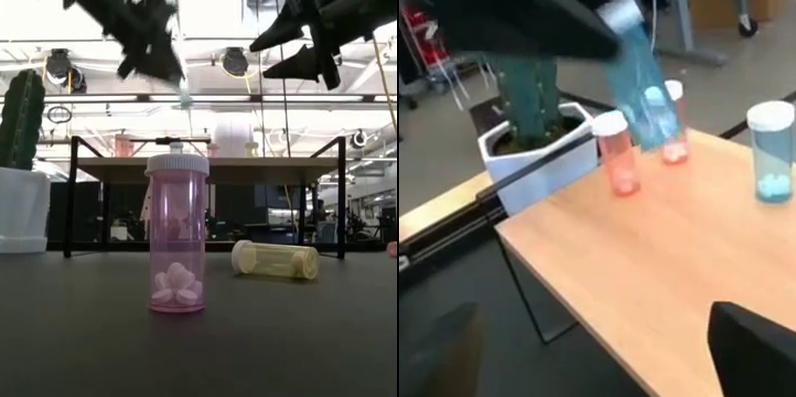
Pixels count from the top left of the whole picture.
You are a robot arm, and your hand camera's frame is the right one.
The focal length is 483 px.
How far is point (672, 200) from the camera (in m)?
0.355
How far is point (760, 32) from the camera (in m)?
3.130
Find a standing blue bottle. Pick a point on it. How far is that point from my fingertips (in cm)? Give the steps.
Where the fingertips would meet: pixel (593, 320), depth ~ 10.9 cm
Standing blue bottle: pixel (771, 152), depth ~ 30.2 cm
Forward = object depth - fingertip depth = 30.2 - 10.9 = 19.3 cm
Right of the fingertips ~ 13.1 cm
Down from the fingertips ~ -7.2 cm
Straight-line distance = sqrt(forward**2 + right**2 + down**2) = sqrt(19.3**2 + 13.1**2 + (-7.2)**2) = 24.4 cm
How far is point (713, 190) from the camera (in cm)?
35.1
